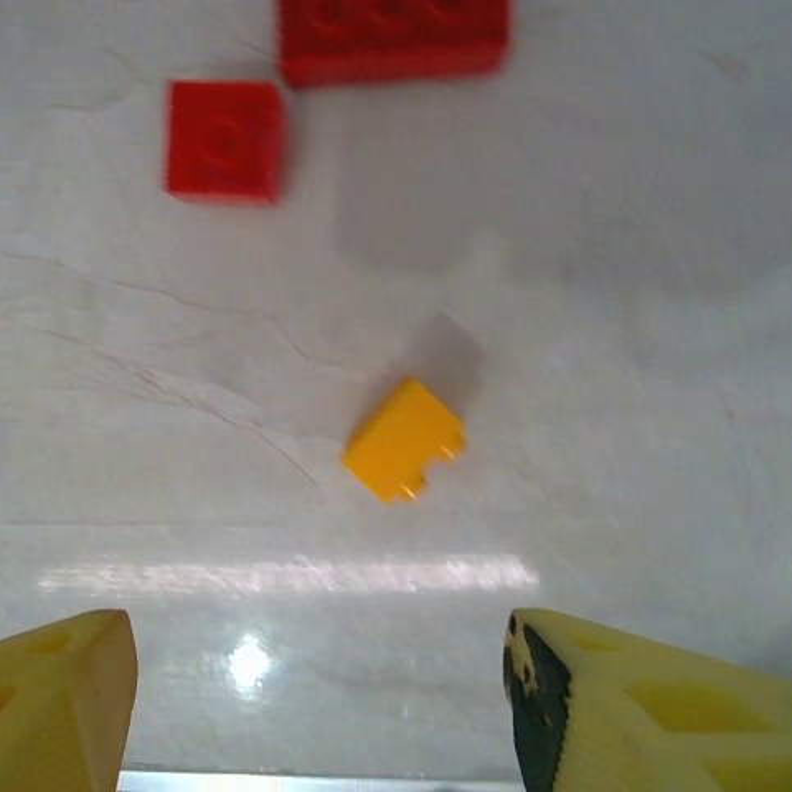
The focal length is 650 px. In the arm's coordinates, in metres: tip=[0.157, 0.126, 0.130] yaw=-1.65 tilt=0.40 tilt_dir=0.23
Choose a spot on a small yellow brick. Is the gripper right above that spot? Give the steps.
Small yellow brick: at (403, 438)
Spot straight below the gripper: (362, 477)
Offset right in the picture ≈ 0.013 m
Offset up in the picture ≈ 0.017 m
Picture right, in the arm's axes = (cos(yaw), sin(yaw)) = (cos(-1.65), sin(-1.65)) = (-0.079, -0.997)
Picture up, in the arm's axes = (-sin(yaw), cos(yaw)) = (0.997, -0.079)
Move = offset right * picture right + offset up * picture up = 0.013 * (-0.079, -0.997) + 0.017 * (0.997, -0.079) = (0.016, -0.014) m
Target = tip + move = (0.157, 0.126) + (0.016, -0.014) = (0.173, 0.112) m
Distance to move = sqrt(0.016^2 + (-0.014)^2) = 0.021 m
Lined up (within 0.02 m)? 0.021 >= 0.02, so no
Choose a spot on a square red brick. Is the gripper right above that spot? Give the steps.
Square red brick: at (225, 141)
Spot straight below the gripper: (362, 477)
Offset right in the picture ≈ -0.037 m
Offset up in the picture ≈ 0.102 m
Picture right, in the arm's axes = (cos(yaw), sin(yaw)) = (cos(-1.65), sin(-1.65)) = (-0.079, -0.997)
Picture up, in the arm's axes = (-sin(yaw), cos(yaw)) = (0.997, -0.079)
Move = offset right * picture right + offset up * picture up = -0.037 * (-0.079, -0.997) + 0.102 * (0.997, -0.079) = (0.105, 0.029) m
Target = tip + move = (0.157, 0.126) + (0.105, 0.029) = (0.262, 0.155) m
Distance to move = sqrt(0.105^2 + 0.029^2) = 0.109 m
Lined up (within 0.02 m)? 0.109 >= 0.02, so no
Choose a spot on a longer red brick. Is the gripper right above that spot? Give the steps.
Longer red brick: at (393, 37)
Spot straight below the gripper: (362, 477)
Offset right in the picture ≈ 0.010 m
Offset up in the picture ≈ 0.127 m
Picture right, in the arm's axes = (cos(yaw), sin(yaw)) = (cos(-1.65), sin(-1.65)) = (-0.079, -0.997)
Picture up, in the arm's axes = (-sin(yaw), cos(yaw)) = (0.997, -0.079)
Move = offset right * picture right + offset up * picture up = 0.010 * (-0.079, -0.997) + 0.127 * (0.997, -0.079) = (0.126, -0.020) m
Target = tip + move = (0.157, 0.126) + (0.126, -0.020) = (0.283, 0.106) m
Distance to move = sqrt(0.126^2 + (-0.020)^2) = 0.128 m
Lined up (within 0.02 m)? 0.128 >= 0.02, so no
